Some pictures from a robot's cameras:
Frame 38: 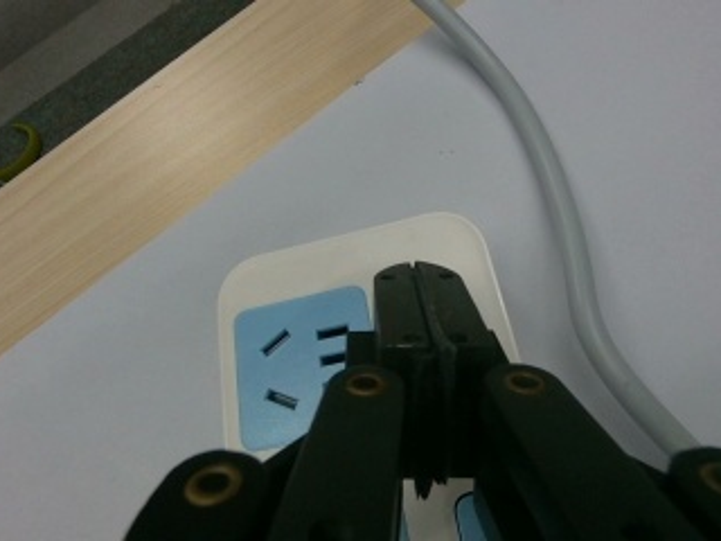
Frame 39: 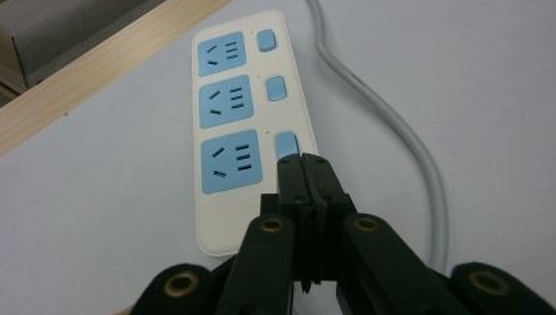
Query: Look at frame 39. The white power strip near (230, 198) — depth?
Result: 152 millimetres
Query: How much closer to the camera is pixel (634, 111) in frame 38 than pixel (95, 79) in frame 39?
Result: 140 millimetres
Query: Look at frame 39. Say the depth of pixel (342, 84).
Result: 206 millimetres
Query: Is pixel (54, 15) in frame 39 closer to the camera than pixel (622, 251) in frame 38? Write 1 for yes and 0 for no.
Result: 0
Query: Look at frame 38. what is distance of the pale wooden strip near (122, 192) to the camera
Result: 218 millimetres
